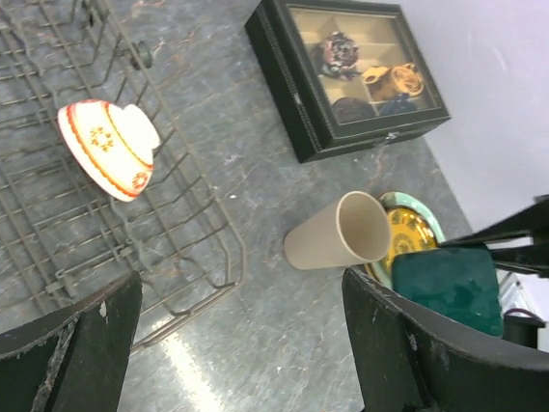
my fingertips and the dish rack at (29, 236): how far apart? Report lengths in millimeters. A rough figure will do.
322 millimetres.
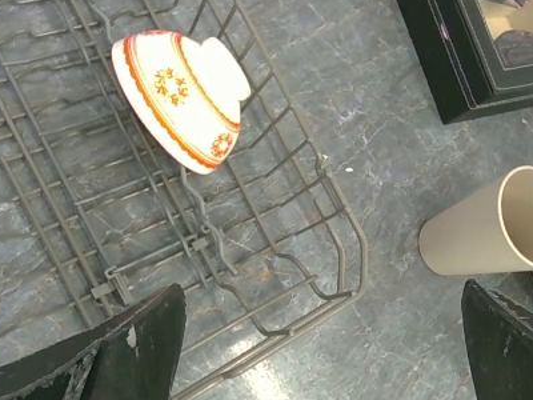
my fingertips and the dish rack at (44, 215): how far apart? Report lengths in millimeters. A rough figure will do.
313 millimetres.
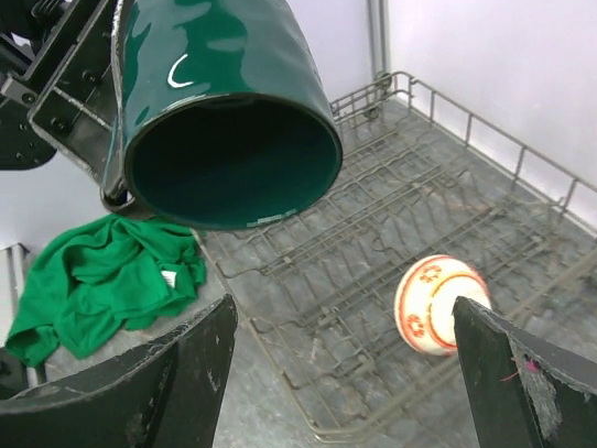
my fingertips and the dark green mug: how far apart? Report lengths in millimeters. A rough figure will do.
129 millimetres.
